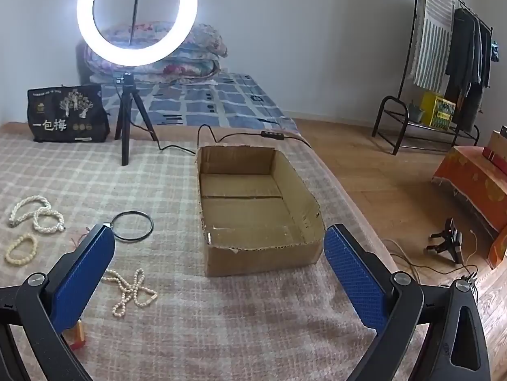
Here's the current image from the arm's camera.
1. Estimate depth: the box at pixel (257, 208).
Roughly 0.429 meters
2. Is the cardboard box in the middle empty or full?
Empty
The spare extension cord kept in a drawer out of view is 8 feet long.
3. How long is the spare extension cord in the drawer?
The spare extension cord is 8 feet long.
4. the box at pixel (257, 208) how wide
Roughly 0.190 meters
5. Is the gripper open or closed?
The gripper is open, with its two blue-padded fingers wide apart.
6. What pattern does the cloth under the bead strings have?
A plaid check pattern
